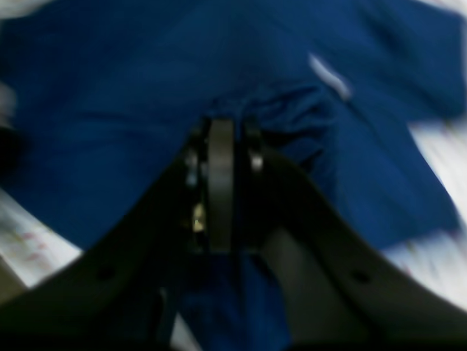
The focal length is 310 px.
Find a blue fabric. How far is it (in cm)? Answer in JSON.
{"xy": [175, 44], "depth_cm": 34.9}
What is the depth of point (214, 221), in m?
0.095
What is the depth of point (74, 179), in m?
0.320
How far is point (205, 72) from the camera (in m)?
0.337
